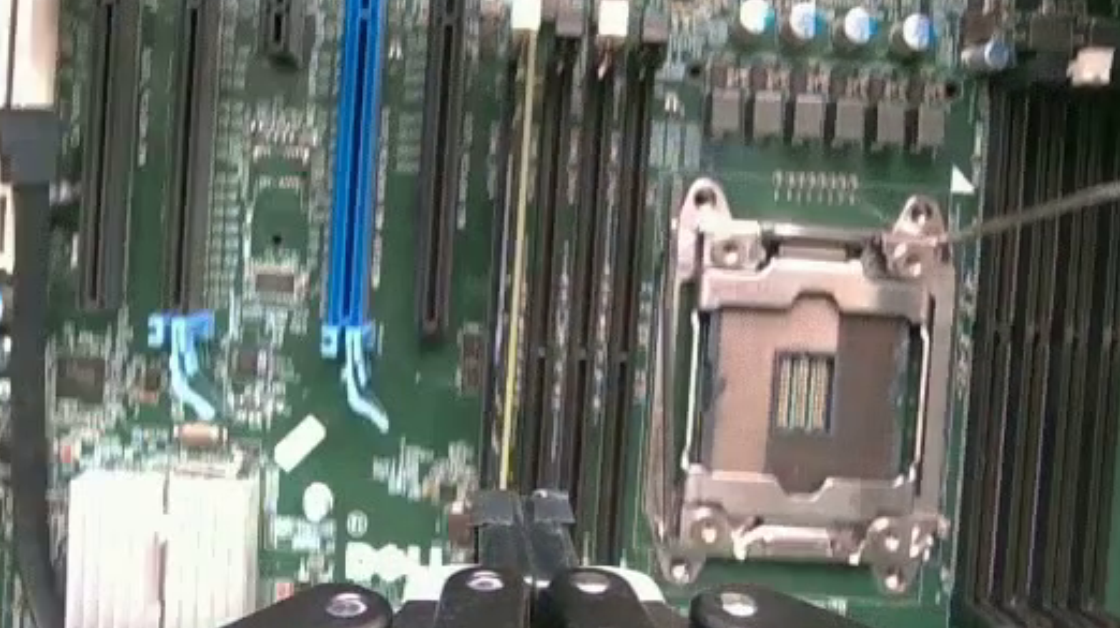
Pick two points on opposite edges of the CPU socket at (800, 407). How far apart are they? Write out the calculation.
True size ≈ 8.5 cm
Opposite edges: (791, 558), (811, 227)
Apparent size = sqrt((811 - 791)^2 + (558 - 227)^2) = 332 px
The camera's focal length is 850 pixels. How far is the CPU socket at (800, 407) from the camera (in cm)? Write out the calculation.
Depth = focal length * true size / apparent size = 850 * 8.5 / 332 = 21.8 cm
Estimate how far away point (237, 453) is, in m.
0.215
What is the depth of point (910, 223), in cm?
21.6
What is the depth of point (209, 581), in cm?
20.9
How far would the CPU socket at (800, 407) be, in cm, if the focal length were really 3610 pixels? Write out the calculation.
Depth = focal length * true size / apparent size = 3610 * 8.5 / 332 = 92.4 cm
